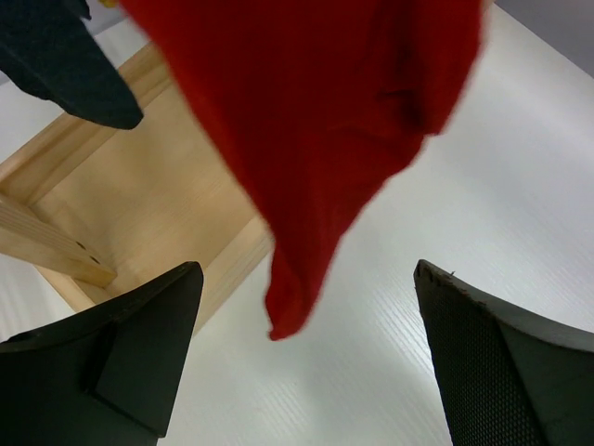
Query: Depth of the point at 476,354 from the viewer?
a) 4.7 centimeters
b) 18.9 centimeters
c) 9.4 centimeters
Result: c
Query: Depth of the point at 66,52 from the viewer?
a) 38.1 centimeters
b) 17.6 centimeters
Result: b
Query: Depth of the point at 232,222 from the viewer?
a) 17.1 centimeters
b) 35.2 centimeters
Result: b
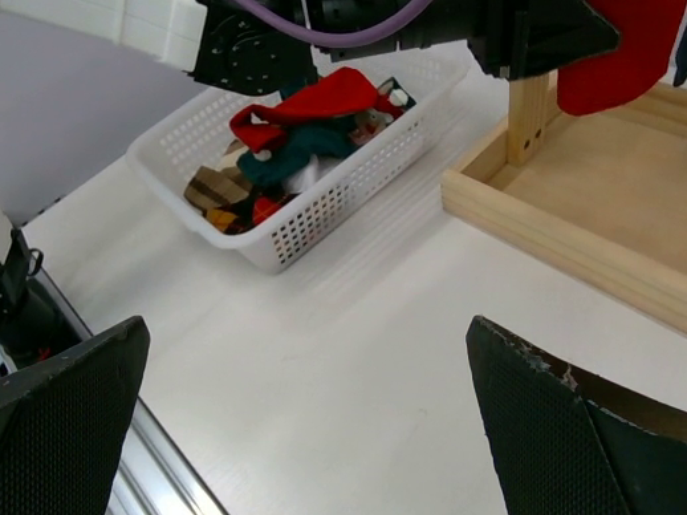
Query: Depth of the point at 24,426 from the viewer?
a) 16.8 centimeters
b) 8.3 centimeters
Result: b
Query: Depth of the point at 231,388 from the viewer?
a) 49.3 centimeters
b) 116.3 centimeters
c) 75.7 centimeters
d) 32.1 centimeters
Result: a
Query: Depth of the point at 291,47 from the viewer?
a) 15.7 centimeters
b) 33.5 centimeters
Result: b
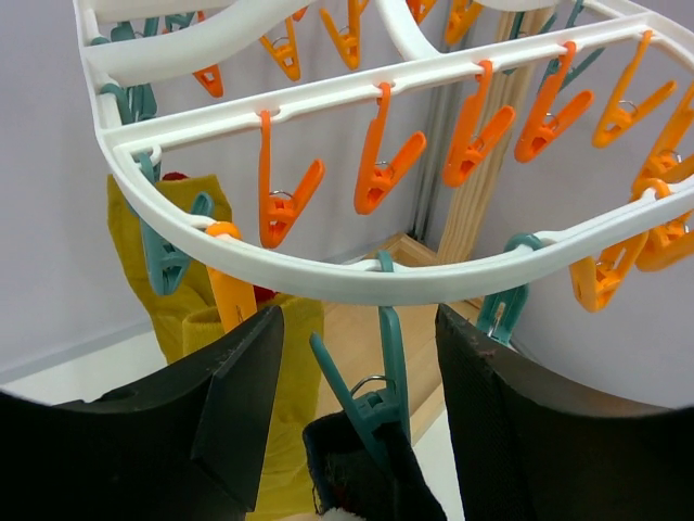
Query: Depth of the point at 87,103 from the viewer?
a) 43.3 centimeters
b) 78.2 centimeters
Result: a
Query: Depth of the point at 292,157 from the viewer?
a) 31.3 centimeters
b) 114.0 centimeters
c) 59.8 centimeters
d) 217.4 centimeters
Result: c
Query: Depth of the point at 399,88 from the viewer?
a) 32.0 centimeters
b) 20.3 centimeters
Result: b
